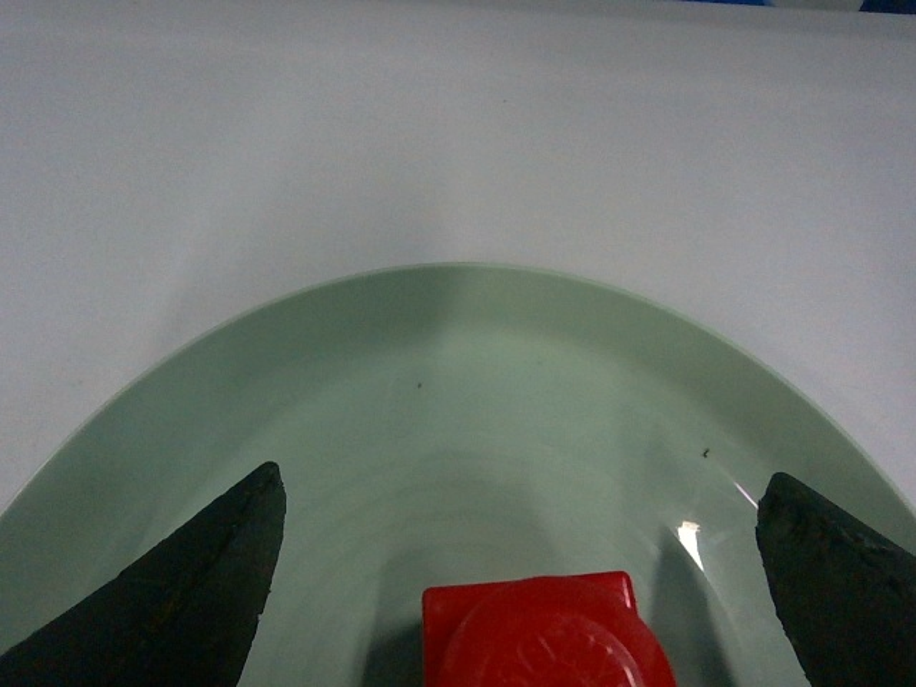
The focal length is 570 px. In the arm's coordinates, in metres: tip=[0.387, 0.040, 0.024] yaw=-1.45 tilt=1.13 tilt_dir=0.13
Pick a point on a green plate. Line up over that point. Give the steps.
Green plate: at (468, 422)
Where the gripper would land: (507, 527)
Gap right in the picture ~ -0.008 m
Gap up in the picture ~ 0.024 m
Picture right, in the arm's axes = (cos(yaw), sin(yaw)) = (cos(-1.45), sin(-1.45)) = (0.121, -0.993)
Picture up, in the arm's axes = (-sin(yaw), cos(yaw)) = (0.993, 0.121)
Move = gap right * picture right + gap up * picture up = -0.008 * (0.121, -0.993) + 0.024 * (0.993, 0.121) = (0.023, 0.011) m
Goal = tip + move = (0.387, 0.040) + (0.023, 0.011) = (0.410, 0.051) m
Length of the move = sqrt(0.023**2 + 0.011**2) = 0.025 m
Already lined up (within 0.02 m)? 0.025 >= 0.02, so no
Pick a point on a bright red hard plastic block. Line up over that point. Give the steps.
Bright red hard plastic block: at (574, 630)
Where the gripper would land: (507, 527)
Gap right in the picture ~ 0.006 m
Gap up in the picture ~ -0.026 m
Picture right, in the arm's axes = (cos(yaw), sin(yaw)) = (cos(-1.45), sin(-1.45)) = (0.121, -0.993)
Picture up, in the arm's axes = (-sin(yaw), cos(yaw)) = (0.993, 0.121)
Move = gap right * picture right + gap up * picture up = 0.006 * (0.121, -0.993) + (-0.026) * (0.993, 0.121) = (-0.025, -0.009) m
Goal = tip + move = (0.387, 0.040) + (-0.025, -0.009) = (0.362, 0.031) m
Length of the move = sqrt((-0.025)**2 + (-0.009)**2) = 0.027 m
Already lined up (within 0.02 m)? 0.027 >= 0.02, so no
